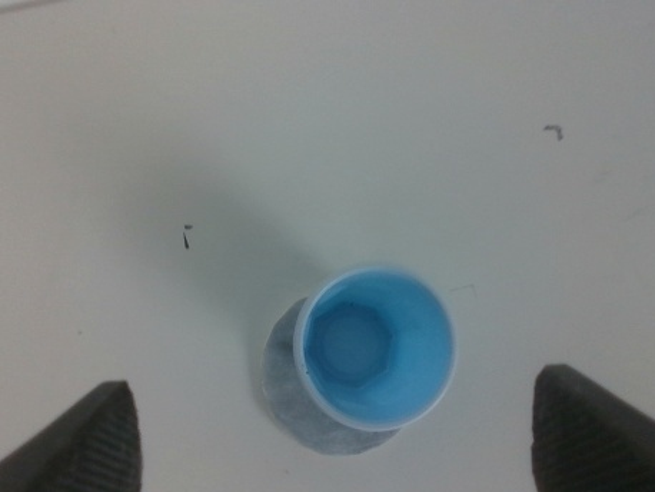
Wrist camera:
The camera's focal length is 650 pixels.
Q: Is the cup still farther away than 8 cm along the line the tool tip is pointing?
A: yes
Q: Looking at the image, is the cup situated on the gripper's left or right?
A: right
